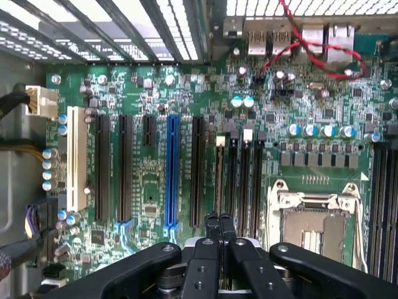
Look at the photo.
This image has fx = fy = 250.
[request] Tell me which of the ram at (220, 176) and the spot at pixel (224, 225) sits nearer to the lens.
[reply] spot at pixel (224, 225)
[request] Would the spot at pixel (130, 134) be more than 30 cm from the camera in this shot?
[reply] nope
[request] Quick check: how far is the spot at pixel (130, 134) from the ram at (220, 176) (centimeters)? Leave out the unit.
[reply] 8.3
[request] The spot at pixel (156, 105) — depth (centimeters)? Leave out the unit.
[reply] 20.5
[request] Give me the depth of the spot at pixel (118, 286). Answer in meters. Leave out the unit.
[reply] 0.081
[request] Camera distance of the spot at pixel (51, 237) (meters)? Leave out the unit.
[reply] 0.209
